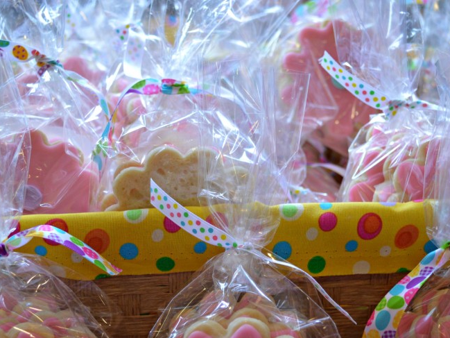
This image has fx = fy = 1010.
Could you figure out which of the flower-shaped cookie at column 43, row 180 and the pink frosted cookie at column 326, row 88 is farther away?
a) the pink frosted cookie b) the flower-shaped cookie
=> a
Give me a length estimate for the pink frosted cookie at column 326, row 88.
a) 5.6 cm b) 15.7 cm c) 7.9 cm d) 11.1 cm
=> c
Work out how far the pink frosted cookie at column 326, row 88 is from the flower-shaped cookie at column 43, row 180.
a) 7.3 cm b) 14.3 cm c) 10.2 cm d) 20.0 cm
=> d
